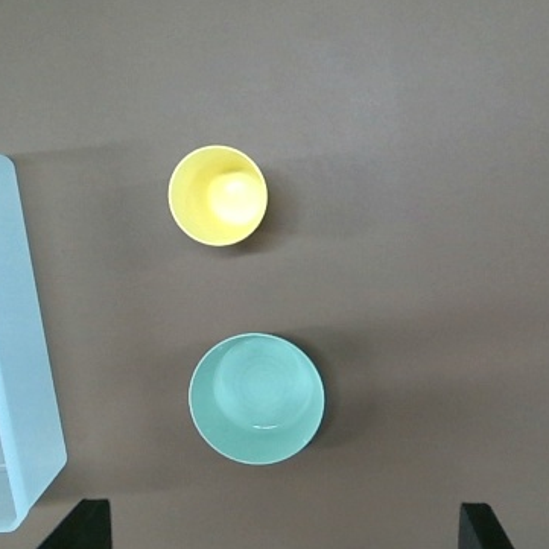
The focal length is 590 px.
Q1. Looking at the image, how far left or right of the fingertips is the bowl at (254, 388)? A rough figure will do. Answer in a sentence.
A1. The horizontal offset in the image from the tool tip to the bowl at (254, 388) is 6 cm left.

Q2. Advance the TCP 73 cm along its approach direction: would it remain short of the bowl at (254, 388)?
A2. no

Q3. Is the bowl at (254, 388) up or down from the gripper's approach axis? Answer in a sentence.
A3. In the gripper's own frame, pointing straight at the bowl at (254, 388) requires the gripper to move down.

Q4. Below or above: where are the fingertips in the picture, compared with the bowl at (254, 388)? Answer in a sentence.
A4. The fingertips appear below the bowl at (254, 388) in the picture.

